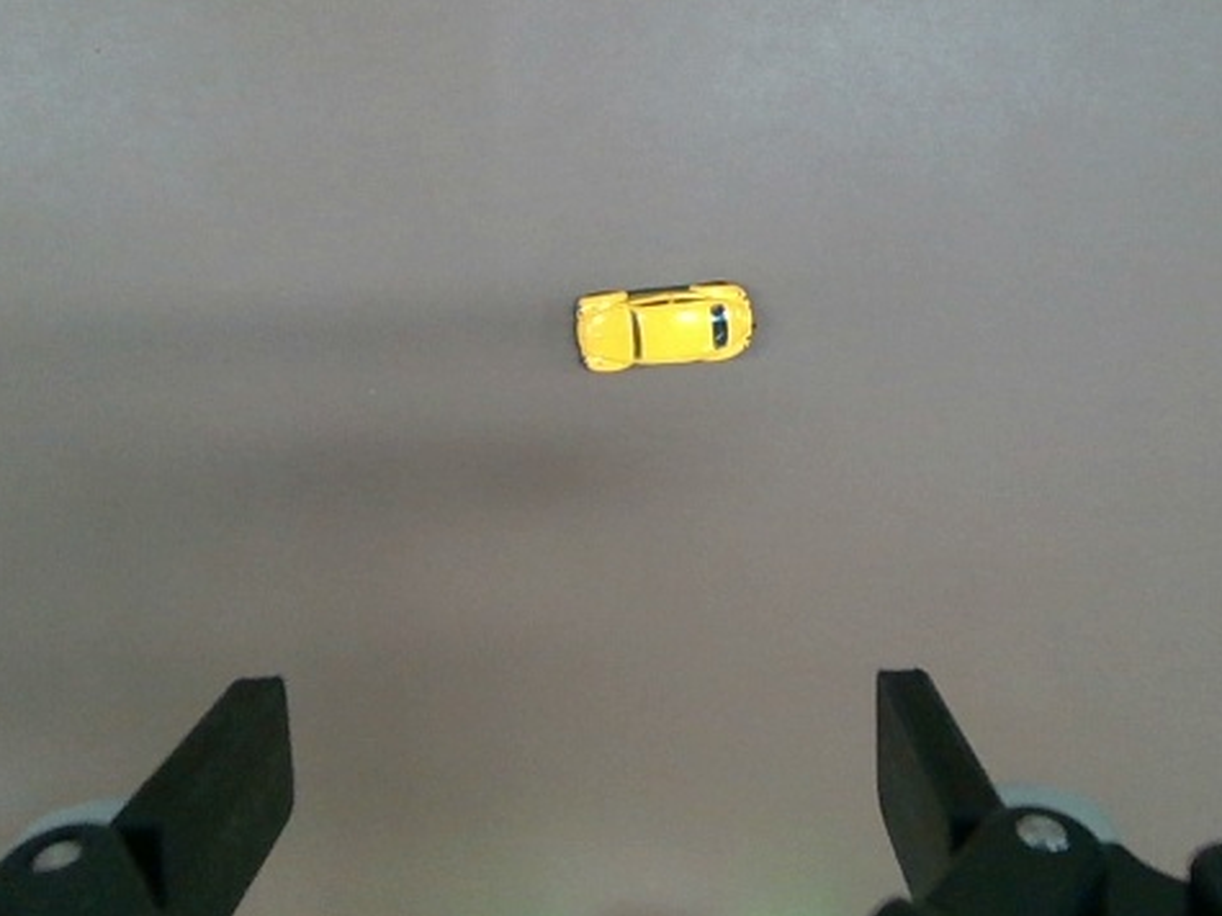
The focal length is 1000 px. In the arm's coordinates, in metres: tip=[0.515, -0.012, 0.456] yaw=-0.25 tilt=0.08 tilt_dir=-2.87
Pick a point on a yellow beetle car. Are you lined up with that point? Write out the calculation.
Yellow beetle car: at (693, 322)
Spot straight below the gripper: (674, 316)
Gap right in the picture ≈ 0.011 m
Gap up in the picture ≈ -0.003 m
Picture right, in the arm's axes = (cos(yaw), sin(yaw)) = (cos(-0.25), sin(-0.25)) = (0.969, -0.247)
Picture up, in the arm's axes = (-sin(yaw), cos(yaw)) = (0.247, 0.969)
Move = gap right × picture right + gap up × picture up = 0.011 × (0.969, -0.247) + (-0.003) × (0.247, 0.969) = (0.010, -0.006) m
Goal = tip + move = (0.515, -0.012) + (0.010, -0.006) = (0.525, -0.018) m
Distance to move = √(0.010² + (-0.006)²) = 0.012 m
Lined up (within 0.02 m)? 0.012 < 0.02, so yes
